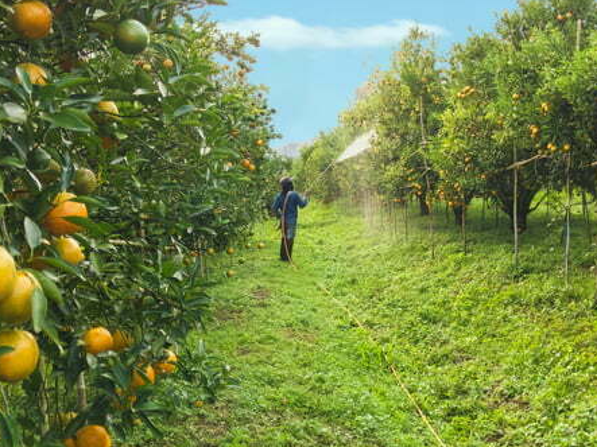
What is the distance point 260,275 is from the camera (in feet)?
31.5

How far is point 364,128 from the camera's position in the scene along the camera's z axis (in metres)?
18.1

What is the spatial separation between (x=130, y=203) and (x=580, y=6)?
10.0m

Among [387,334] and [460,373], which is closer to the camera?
[460,373]

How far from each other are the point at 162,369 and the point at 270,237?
11.9 metres

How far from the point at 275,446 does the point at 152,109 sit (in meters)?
2.73

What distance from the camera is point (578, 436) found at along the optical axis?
3.96 m

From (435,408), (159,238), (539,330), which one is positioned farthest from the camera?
(539,330)

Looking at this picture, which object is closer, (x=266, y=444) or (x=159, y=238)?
(x=159, y=238)

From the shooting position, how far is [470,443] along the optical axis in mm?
4132

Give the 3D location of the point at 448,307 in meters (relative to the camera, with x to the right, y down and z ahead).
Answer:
(1.74, 0.97, 6.97)

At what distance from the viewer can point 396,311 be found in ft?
23.8

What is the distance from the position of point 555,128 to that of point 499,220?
4.60 meters

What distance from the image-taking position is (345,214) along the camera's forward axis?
63.8ft

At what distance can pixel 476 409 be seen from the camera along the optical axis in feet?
15.3

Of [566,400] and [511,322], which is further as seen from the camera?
[511,322]

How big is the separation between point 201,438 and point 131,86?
283cm

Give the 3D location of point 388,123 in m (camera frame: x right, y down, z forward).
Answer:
(2.02, -2.25, 13.20)

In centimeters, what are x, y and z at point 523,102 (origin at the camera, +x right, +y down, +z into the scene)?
(264, -141, 690)

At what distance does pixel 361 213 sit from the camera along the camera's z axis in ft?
57.9

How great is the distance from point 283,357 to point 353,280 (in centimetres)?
384

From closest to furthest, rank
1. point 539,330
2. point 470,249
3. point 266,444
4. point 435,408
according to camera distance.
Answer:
point 266,444 < point 435,408 < point 539,330 < point 470,249

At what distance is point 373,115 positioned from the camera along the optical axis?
14.1 m
